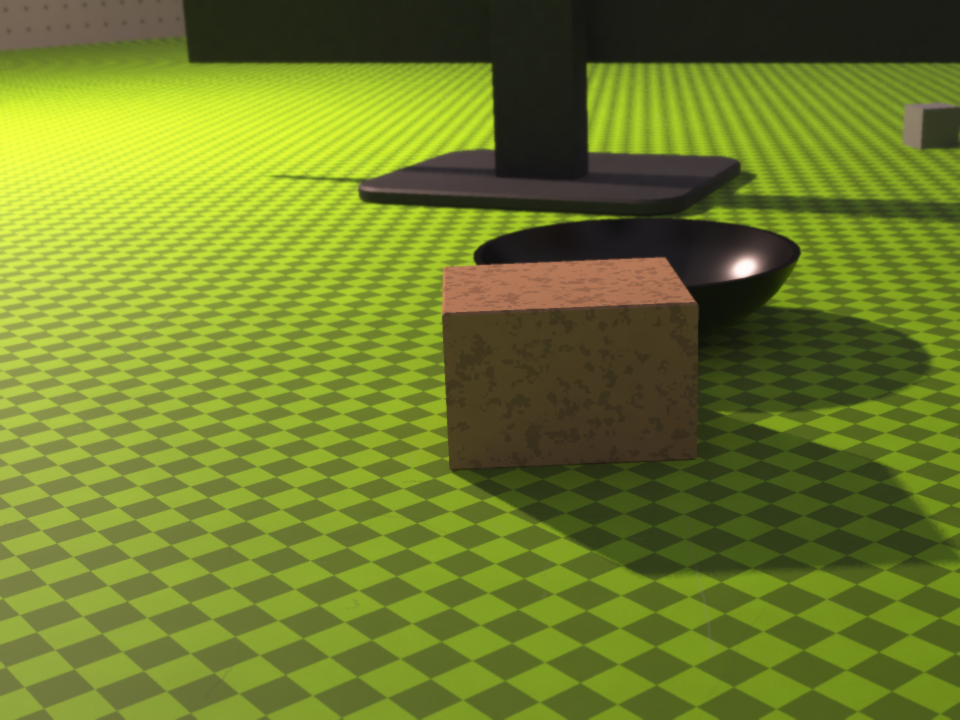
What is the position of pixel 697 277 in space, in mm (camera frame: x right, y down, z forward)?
(95, -36, 587)

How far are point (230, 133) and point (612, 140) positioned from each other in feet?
1.183

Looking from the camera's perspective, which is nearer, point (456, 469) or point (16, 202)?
point (456, 469)

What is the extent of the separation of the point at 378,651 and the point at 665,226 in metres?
0.338

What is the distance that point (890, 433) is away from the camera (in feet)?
1.407

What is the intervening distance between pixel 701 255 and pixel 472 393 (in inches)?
8.66

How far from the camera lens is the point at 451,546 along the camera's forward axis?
0.361 meters

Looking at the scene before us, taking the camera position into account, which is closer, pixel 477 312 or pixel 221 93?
pixel 477 312

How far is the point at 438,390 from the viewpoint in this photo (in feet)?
1.601

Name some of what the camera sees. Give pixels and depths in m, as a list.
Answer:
- monitor (554, 78): 0.831 m
- cube (931, 125): 0.968 m

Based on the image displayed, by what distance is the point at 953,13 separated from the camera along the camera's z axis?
29.48 inches

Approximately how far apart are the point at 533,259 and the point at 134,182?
47.5 cm

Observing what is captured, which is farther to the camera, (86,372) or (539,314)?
(86,372)

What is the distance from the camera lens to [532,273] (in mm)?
441

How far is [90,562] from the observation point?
1.182 feet

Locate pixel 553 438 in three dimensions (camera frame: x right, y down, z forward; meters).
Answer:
(0.023, 0.024, 0.410)

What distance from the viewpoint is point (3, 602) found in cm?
34.0

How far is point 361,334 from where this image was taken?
0.563 metres
